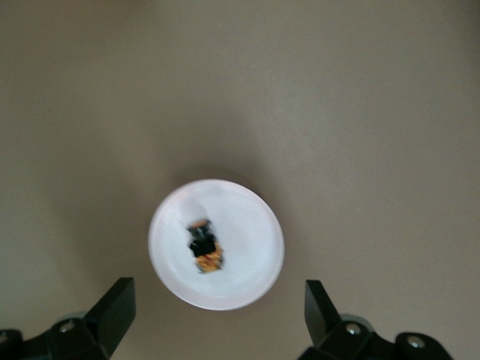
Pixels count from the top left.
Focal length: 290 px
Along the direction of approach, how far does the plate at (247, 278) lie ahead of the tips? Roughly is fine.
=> Roughly 9 inches ahead of the tips.
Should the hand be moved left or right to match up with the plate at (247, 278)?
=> Should be right.
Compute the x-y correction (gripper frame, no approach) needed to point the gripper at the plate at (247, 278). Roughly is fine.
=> Shift 1 inch to the right and 4 inches down.
